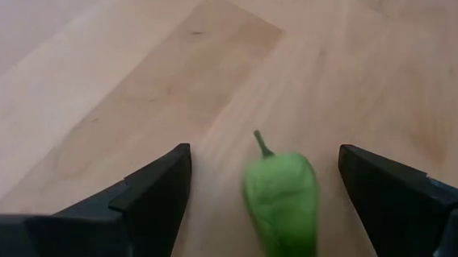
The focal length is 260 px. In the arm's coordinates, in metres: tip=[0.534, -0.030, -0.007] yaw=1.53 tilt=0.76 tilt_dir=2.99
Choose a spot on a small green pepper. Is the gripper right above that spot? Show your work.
Small green pepper: pixel (280, 196)
Going straight down, the gripper lands at: (264, 160)
Gap right in the picture ≈ 0.004 m
Gap up in the picture ≈ -0.015 m
Picture right, in the arm's axes = (cos(yaw), sin(yaw)) = (cos(1.53), sin(1.53)) = (0.041, 0.999)
Picture up, in the arm's axes = (-sin(yaw), cos(yaw)) = (-0.999, 0.041)
Move = gap right · picture right + gap up · picture up = 0.004 · (0.041, 0.999) + (-0.015) · (-0.999, 0.041) = (0.015, 0.003) m
Target = tip + move = (0.534, -0.030) + (0.015, 0.003) = (0.549, -0.027) m
Length of the move = √(0.015² + 0.003²) = 0.015 m
Lined up (within 0.02 m)? 0.015 < 0.02, so yes
